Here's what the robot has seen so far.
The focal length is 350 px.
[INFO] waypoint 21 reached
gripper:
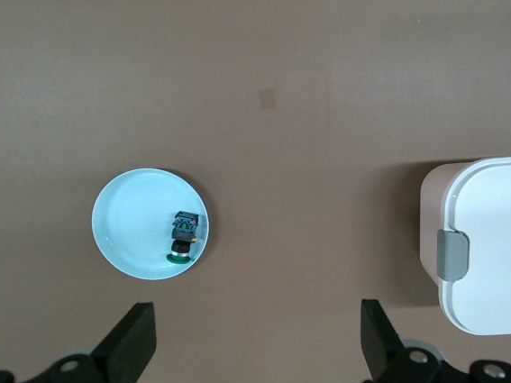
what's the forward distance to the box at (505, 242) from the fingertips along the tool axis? 10.4 inches
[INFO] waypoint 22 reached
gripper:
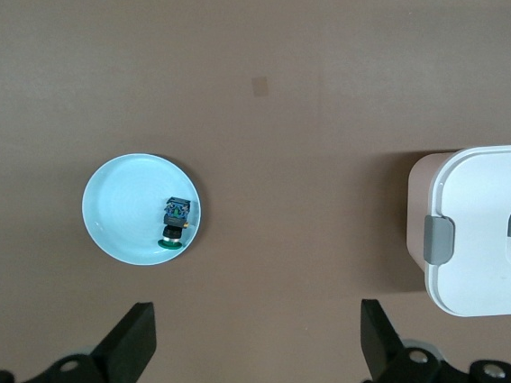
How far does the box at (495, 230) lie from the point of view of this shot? 17.8 inches
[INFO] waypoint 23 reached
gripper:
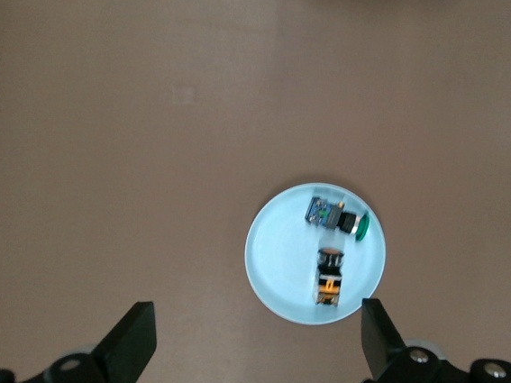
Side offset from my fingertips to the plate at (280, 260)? right: 0.3 inches
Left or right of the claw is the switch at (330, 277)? right
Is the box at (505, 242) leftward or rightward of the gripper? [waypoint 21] right
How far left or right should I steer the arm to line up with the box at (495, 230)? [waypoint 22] right: 11.4 inches
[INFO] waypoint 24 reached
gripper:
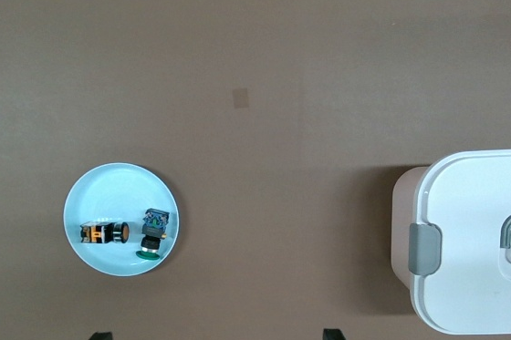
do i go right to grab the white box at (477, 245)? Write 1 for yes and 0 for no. 1
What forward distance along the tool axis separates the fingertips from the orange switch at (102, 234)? 14.9 inches
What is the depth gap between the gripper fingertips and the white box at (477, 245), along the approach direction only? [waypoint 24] 10.5 inches
